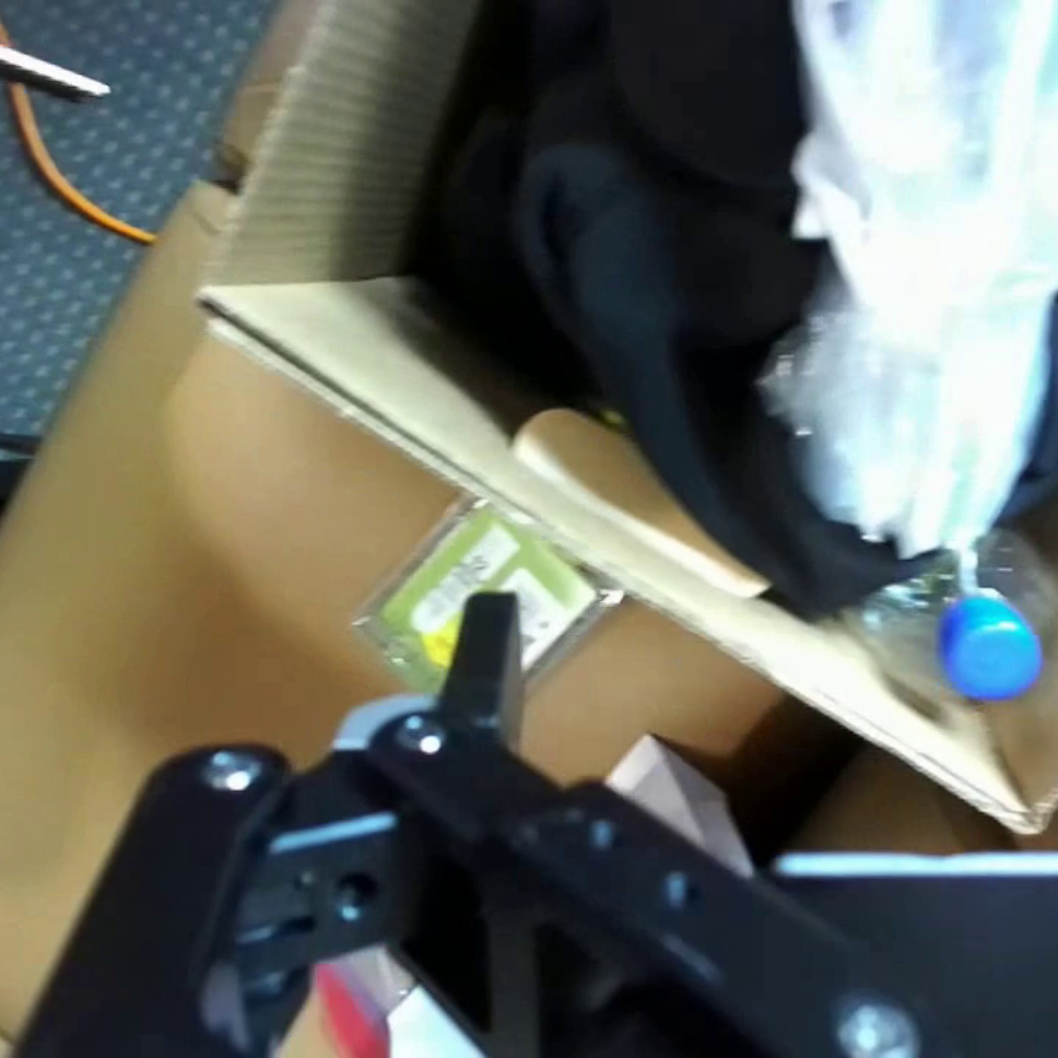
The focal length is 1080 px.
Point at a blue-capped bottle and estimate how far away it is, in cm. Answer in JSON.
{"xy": [989, 644], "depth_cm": 34.8}
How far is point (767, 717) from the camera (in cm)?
62.4
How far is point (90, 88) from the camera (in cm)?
55.8
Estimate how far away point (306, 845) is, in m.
0.109
